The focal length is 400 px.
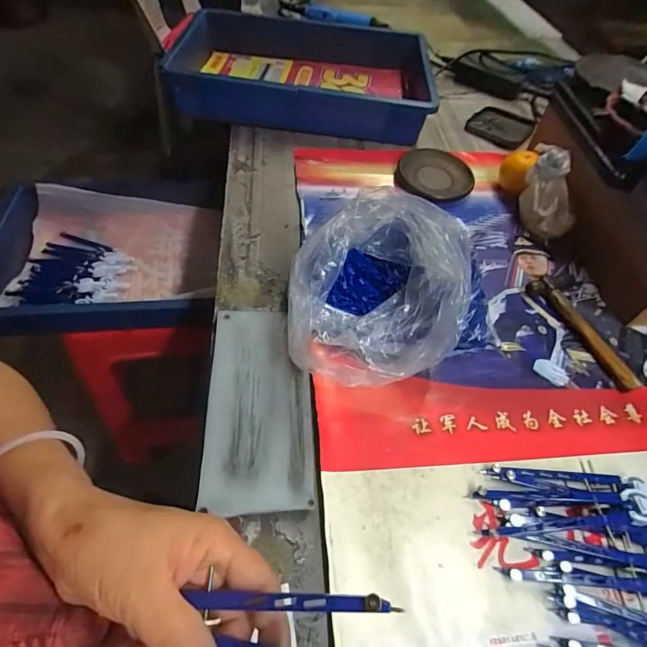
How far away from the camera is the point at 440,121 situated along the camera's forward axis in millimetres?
756

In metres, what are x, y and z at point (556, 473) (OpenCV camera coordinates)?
(0.205, 0.133, 0.349)

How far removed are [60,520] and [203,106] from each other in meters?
0.632

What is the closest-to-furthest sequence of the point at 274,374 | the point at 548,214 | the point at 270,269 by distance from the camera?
1. the point at 274,374
2. the point at 270,269
3. the point at 548,214

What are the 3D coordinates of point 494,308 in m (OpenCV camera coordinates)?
(0.202, -0.017, 0.469)

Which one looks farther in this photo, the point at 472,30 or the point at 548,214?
the point at 472,30

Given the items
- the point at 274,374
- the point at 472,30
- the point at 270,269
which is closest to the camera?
the point at 274,374

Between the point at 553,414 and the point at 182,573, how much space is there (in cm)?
35.7

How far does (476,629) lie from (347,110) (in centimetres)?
64.0

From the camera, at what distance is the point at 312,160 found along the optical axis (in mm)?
617

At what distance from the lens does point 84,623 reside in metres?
0.238

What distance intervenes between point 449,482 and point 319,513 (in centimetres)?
11.7

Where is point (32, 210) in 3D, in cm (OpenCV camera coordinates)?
(-52.6, -20.5, 71.5)

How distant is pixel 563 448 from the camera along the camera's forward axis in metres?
0.373

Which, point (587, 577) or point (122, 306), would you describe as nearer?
point (587, 577)

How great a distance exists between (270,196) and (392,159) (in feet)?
0.730

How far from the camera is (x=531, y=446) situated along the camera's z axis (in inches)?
14.60

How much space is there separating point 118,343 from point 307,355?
415 mm

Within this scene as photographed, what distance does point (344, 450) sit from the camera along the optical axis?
0.349 metres

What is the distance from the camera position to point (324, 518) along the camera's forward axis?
314mm

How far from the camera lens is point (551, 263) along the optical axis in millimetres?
524

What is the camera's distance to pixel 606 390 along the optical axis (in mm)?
410

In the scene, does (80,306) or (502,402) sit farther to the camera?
(80,306)
